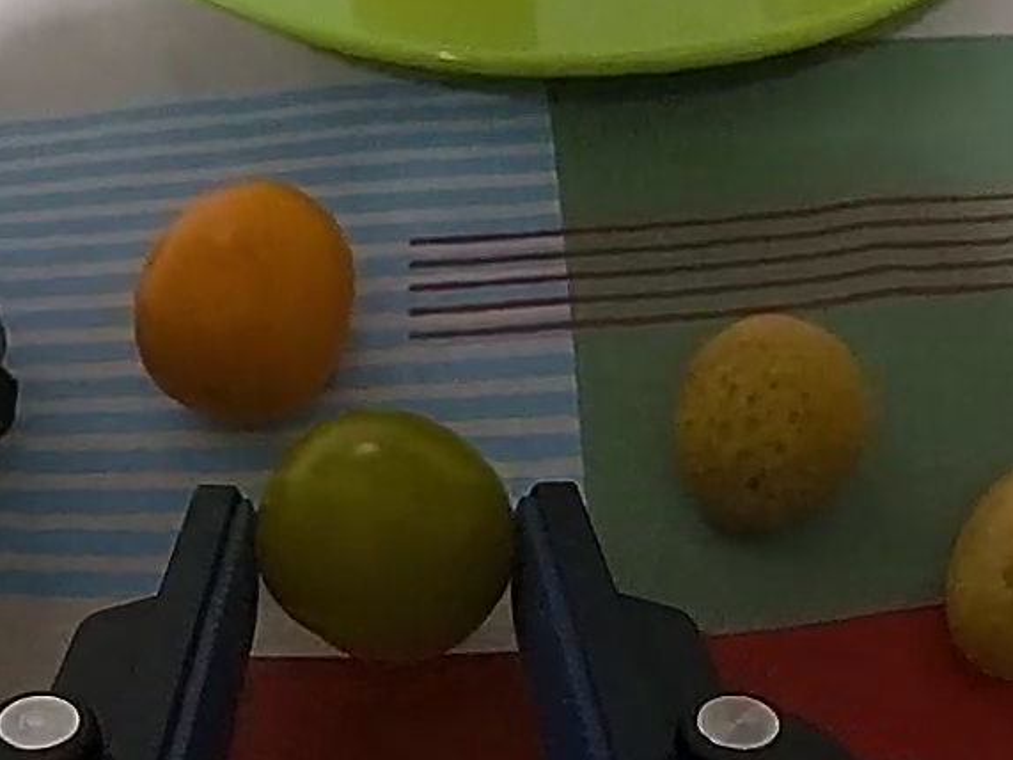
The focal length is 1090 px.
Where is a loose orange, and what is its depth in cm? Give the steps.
Position in the image: (242, 295)
Edge pixels: (220, 422), (268, 181)
Apparent size = sqrt((268 - 220)^2 + (422 - 181)^2) = 246 px
Physical size ≈ 3.4 cm
Distance from the camera = focal length * physical size / apparent size = 1090 * 3.4 / 246 = 15.1 cm
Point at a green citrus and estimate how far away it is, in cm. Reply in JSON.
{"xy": [385, 556], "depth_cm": 10.8}
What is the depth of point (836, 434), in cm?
12.6
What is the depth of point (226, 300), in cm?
14.5
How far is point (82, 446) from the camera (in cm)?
16.1
